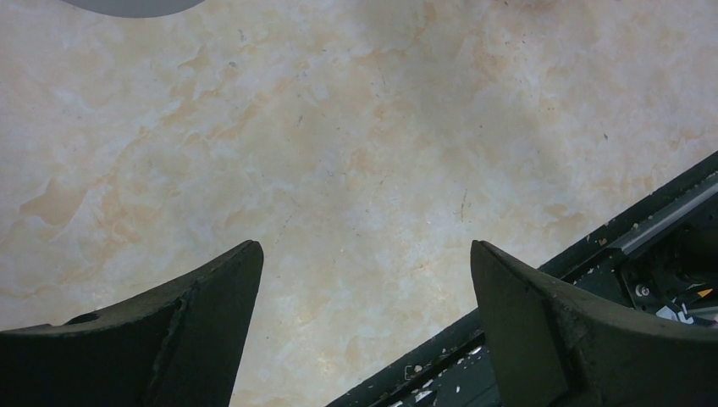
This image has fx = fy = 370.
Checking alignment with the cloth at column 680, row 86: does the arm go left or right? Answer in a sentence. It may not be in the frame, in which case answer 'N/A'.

N/A

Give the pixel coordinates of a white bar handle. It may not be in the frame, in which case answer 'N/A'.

N/A

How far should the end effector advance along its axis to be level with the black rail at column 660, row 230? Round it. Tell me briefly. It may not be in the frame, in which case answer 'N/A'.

6 inches from the fingertips.

